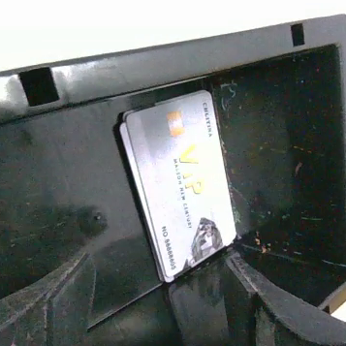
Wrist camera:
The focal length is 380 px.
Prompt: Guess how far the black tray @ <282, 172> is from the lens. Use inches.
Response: Close to 7.1 in.

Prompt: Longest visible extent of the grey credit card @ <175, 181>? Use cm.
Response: I'd guess 8.6 cm.

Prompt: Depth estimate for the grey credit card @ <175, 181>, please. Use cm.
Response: Estimated at 19.4 cm.

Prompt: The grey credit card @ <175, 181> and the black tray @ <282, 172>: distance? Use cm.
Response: Looks like 5.2 cm.

